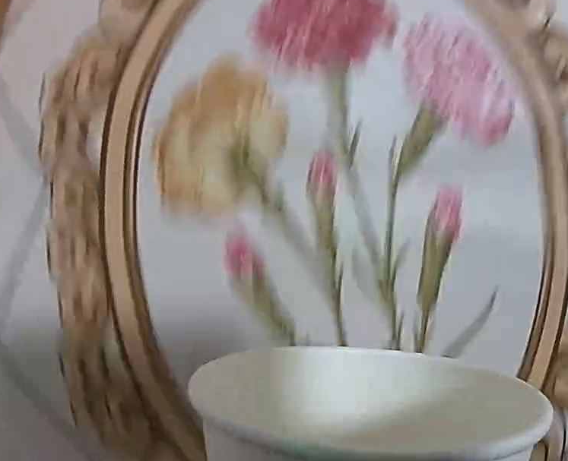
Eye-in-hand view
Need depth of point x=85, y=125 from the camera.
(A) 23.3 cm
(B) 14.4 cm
B
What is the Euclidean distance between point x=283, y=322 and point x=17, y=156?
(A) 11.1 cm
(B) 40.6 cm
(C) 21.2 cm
A
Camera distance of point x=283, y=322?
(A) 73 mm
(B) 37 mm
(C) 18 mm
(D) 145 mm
D
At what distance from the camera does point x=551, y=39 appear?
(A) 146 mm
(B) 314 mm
A
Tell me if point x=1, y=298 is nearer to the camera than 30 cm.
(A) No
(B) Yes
B
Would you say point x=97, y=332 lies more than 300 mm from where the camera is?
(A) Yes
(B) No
B
